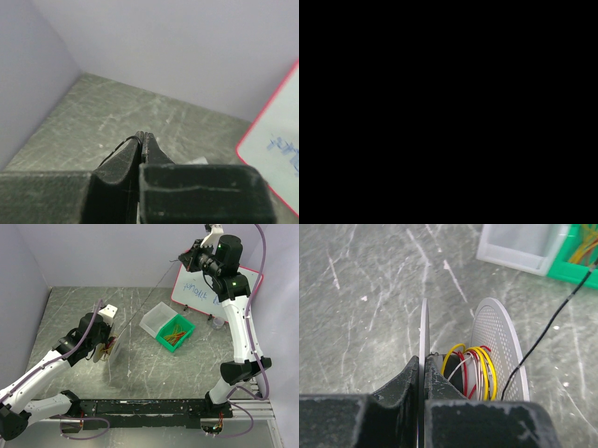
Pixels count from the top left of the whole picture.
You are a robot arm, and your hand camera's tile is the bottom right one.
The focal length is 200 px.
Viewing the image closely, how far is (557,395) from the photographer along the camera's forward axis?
0.341 meters

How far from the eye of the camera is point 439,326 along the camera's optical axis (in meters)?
0.378

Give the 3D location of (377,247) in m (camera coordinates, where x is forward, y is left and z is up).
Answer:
(0.419, 0.153, 0.189)

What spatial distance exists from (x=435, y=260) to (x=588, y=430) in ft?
1.285

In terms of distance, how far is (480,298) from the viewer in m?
0.380

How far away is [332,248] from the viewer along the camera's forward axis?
43.0 cm

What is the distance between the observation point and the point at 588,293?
1.198 ft

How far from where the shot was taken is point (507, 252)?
345 millimetres

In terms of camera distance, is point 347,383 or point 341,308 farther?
point 341,308

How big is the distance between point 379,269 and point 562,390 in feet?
1.333

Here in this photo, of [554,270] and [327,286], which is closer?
[554,270]

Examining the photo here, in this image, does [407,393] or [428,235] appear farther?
[428,235]

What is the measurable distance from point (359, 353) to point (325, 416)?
15.12 inches

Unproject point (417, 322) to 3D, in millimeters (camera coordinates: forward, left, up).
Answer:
(382, 59, 24)

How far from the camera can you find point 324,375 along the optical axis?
0.380 meters

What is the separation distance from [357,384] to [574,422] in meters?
0.377

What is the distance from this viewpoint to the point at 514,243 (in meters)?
0.392
